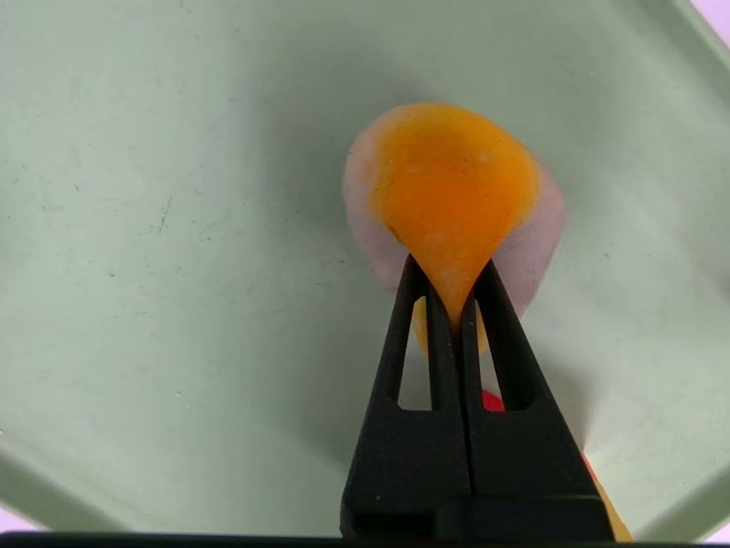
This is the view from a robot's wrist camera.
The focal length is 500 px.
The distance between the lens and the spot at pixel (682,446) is 7.0 in.
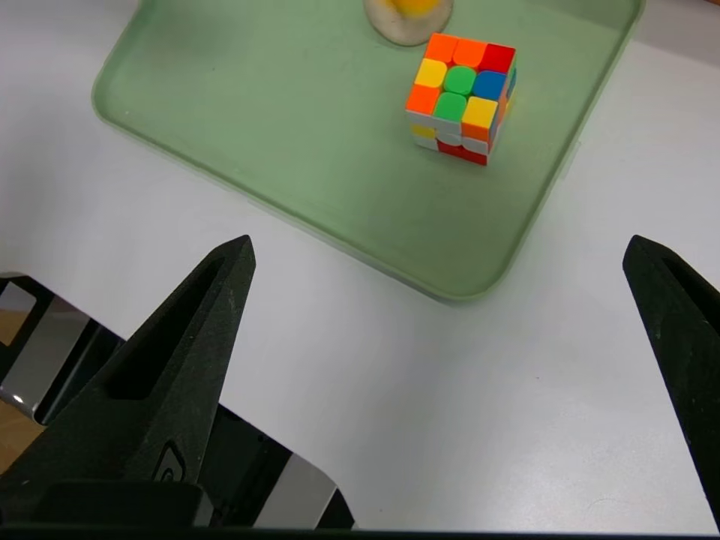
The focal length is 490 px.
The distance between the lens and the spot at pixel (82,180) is 16.9 in.
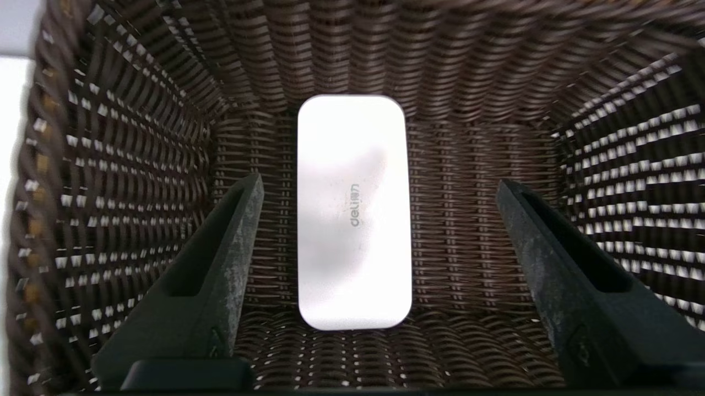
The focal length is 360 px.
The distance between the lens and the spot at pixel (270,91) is 8.5 in.
